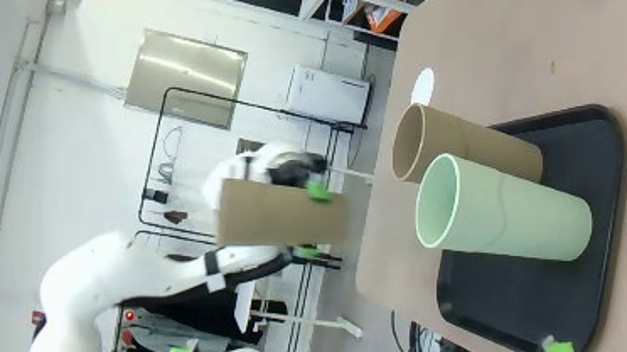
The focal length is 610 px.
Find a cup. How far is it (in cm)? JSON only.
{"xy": [474, 209], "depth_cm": 51.0}
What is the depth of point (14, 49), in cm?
371.5
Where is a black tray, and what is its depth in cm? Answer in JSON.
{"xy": [514, 302], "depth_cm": 66.6}
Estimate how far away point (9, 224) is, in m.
3.956
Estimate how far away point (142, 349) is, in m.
3.927
